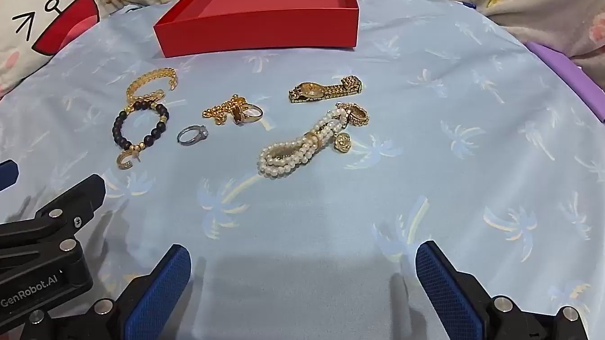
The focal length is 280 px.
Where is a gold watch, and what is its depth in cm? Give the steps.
Pixel: (325, 90)
Endpoints: (288, 95), (362, 84)
Span in pixels = sqrt((362 - 288)^2 + (95 - 84)^2) = 75 px
Actual span: about 6.6 cm
Distance from the camera = focal length * actual span / span in pixels = 280 * 6.6 / 75 = 24.6 cm
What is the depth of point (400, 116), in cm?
21.5
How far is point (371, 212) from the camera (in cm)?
15.4
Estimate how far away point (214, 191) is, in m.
0.164
